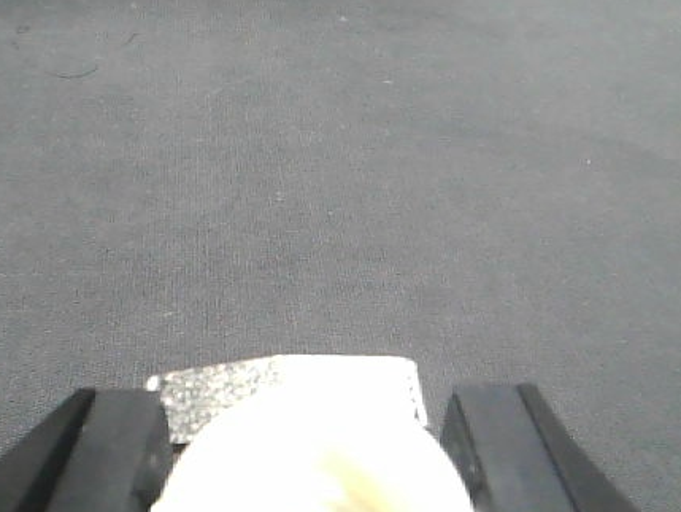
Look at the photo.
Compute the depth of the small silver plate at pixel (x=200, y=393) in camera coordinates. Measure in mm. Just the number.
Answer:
148
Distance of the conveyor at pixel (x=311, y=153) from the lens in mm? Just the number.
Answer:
579
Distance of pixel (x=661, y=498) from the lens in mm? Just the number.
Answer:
391
